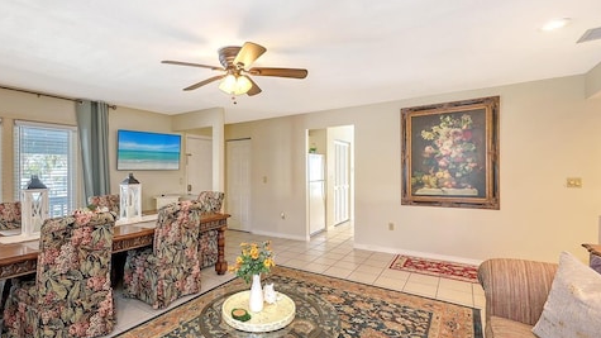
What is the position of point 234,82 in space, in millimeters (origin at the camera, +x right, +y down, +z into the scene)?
(-573, -723, 2473)

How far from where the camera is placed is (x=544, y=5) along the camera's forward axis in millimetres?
2115

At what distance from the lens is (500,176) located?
13.3 ft

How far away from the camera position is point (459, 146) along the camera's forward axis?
4254 millimetres

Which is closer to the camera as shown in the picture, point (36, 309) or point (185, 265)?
point (36, 309)

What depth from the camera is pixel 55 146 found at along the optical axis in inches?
150

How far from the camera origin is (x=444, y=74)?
3.46 meters

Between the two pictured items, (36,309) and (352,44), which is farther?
(352,44)

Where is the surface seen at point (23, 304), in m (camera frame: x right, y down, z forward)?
(-1.99, 0.97, 1.90)

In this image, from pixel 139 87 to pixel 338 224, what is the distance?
16.3 ft

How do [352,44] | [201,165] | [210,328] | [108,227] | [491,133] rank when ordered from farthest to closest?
[201,165]
[491,133]
[352,44]
[108,227]
[210,328]

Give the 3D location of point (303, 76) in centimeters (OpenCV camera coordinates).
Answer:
(0, -75, 244)

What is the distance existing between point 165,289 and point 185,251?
37cm

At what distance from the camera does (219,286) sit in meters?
3.14

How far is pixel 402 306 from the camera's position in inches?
112

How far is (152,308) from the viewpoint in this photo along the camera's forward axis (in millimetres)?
2587

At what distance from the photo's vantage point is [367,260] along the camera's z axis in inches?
170

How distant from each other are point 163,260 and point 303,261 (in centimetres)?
213

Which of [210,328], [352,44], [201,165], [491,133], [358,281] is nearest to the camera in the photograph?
[210,328]

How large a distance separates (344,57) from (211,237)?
2.65m

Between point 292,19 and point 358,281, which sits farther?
point 358,281

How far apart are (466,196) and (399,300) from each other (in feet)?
6.55

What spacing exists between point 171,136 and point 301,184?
257 cm
